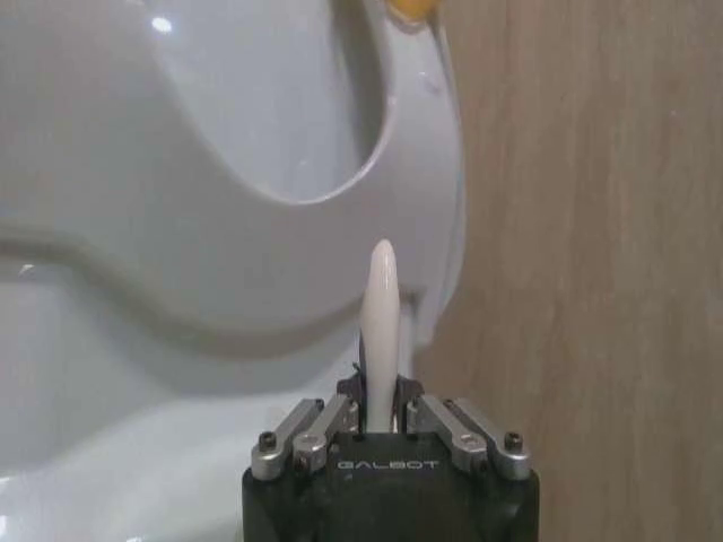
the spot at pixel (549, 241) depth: 20.0 in
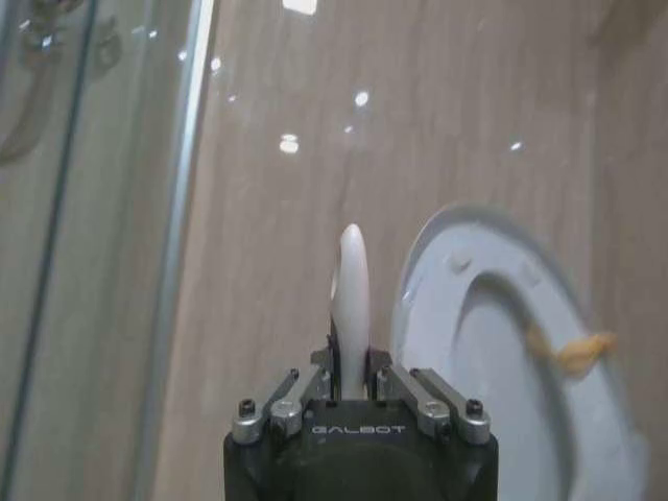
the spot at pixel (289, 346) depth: 27.6 in
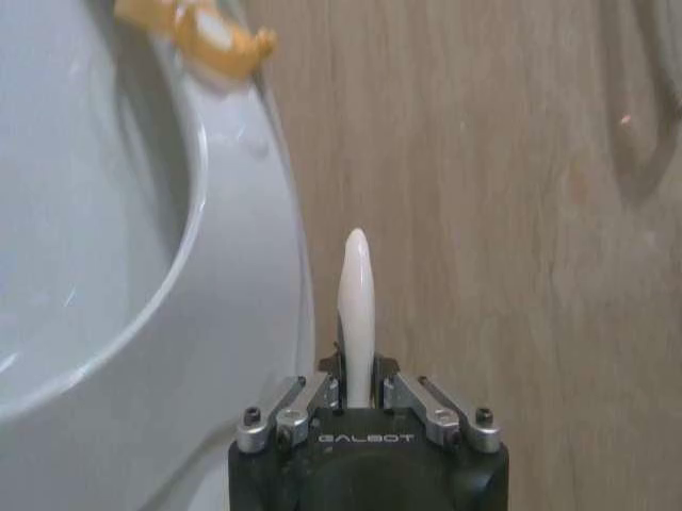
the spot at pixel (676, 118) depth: 13.5 in
